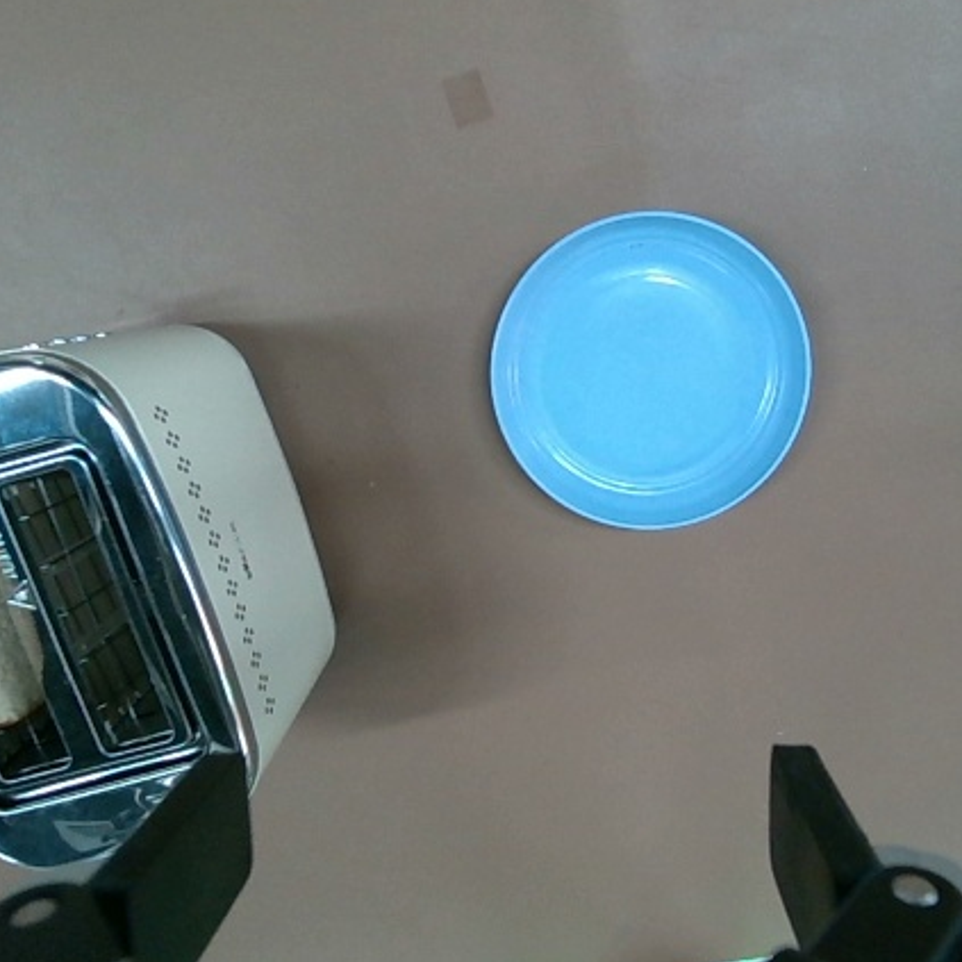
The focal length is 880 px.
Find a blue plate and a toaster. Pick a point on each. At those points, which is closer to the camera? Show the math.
Blue plate: pixel (651, 346), depth ~ 55.8 cm
Toaster: pixel (117, 460), depth ~ 39.0 cm
Depths: 39.0 < 55.8
Answer: toaster
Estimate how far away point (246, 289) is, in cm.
55.4
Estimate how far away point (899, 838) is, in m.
0.641
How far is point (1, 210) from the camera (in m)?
0.541
